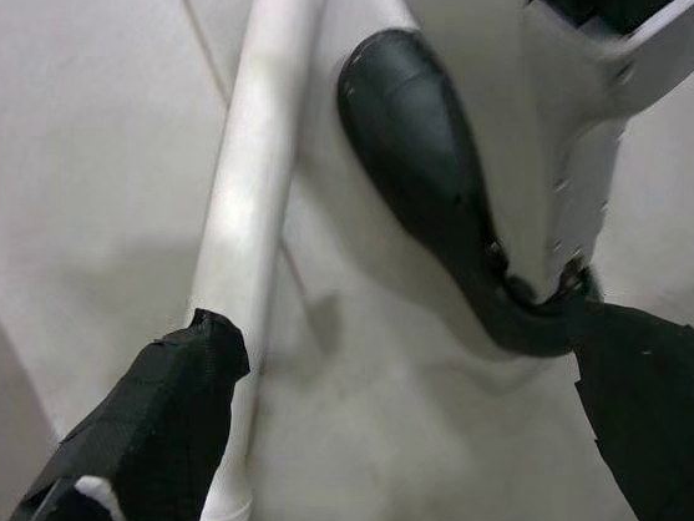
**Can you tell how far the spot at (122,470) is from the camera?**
Approx. 2.4 inches

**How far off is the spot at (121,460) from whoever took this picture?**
Approx. 2.4 inches

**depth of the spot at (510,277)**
Approx. 12.0 inches

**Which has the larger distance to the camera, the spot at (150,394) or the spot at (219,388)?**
The spot at (219,388)

